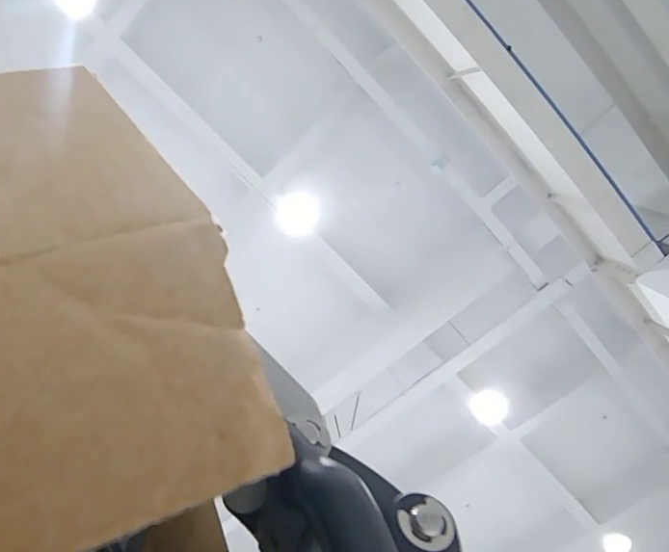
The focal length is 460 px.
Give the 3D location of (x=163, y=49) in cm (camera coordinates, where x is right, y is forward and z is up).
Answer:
(-224.8, 595.3, 310.1)

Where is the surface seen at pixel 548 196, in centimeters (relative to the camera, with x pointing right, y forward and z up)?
(232.6, 590.3, 88.8)

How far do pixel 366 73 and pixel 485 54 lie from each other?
5.743 feet

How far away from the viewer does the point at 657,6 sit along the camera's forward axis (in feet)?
15.363

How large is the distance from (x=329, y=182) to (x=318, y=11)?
2.111 meters

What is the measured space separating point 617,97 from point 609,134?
44.9 centimetres

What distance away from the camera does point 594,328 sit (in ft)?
21.807

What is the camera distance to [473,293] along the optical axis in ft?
21.680

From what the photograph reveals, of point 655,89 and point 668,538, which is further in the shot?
point 668,538

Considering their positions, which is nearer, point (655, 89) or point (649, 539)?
point (655, 89)

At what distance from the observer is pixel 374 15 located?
5.463 m

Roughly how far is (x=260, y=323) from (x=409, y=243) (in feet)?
7.747

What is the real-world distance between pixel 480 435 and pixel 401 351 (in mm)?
1668

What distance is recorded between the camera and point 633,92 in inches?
217.79

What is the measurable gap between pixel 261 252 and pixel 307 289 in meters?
0.852

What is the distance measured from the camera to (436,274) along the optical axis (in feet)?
22.125

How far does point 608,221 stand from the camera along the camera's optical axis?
5.251 m

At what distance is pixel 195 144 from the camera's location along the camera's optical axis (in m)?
6.274

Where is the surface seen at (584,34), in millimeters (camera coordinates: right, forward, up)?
(2486, 5363, 2441)

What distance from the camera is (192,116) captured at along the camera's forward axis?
6183mm
